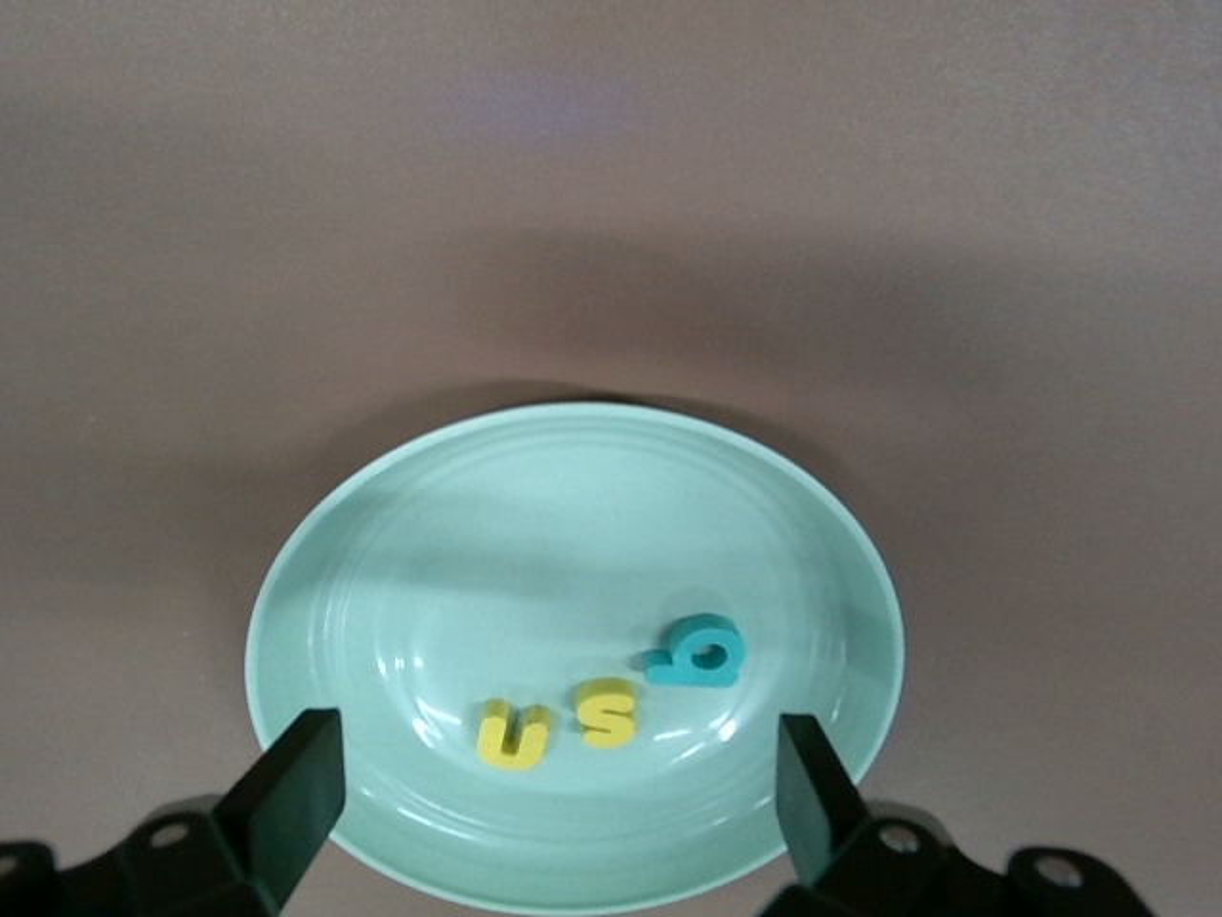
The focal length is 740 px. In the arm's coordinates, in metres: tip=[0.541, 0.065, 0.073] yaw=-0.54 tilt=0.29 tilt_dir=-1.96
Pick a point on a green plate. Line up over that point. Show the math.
Green plate: at (524, 549)
Where the gripper would land: (567, 564)
Offset right in the image ~ -0.013 m
Offset up in the image ~ 0.006 m
Image right, in the arm's axes = (cos(yaw), sin(yaw)) = (cos(-0.54), sin(-0.54)) = (0.858, -0.514)
Image up, in the arm's axes = (-sin(yaw), cos(yaw)) = (0.514, 0.858)
Move = offset right * image right + offset up * image up = -0.013 * (0.858, -0.514) + 0.006 * (0.514, 0.858) = (-0.008, 0.012) m
Goal = tip + move = (0.541, 0.065) + (-0.008, 0.012) = (0.533, 0.077) m
Length of the move = sqrt((-0.008)**2 + 0.012**2) = 0.014 m
Lined up before the move (within 0.02 m)? 0.014 < 0.02, so yes
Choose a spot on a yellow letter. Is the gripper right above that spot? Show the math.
Yellow letter: at (604, 698)
Where the gripper would land: (567, 564)
Offset right in the image ~ 0.011 m
Offset up in the image ~ -0.048 m
Image right, in the arm's axes = (cos(yaw), sin(yaw)) = (cos(-0.54), sin(-0.54)) = (0.858, -0.514)
Image up, in the arm's axes = (-sin(yaw), cos(yaw)) = (0.514, 0.858)
Move = offset right * image right + offset up * image up = 0.011 * (0.858, -0.514) + (-0.048) * (0.514, 0.858) = (-0.015, -0.047) m
Goal = tip + move = (0.541, 0.065) + (-0.015, -0.047) = (0.526, 0.018) m
Length of the move = sqrt((-0.015)**2 + (-0.047)**2) = 0.049 m
Lined up (within 0.02 m)? 0.049 >= 0.02, so no
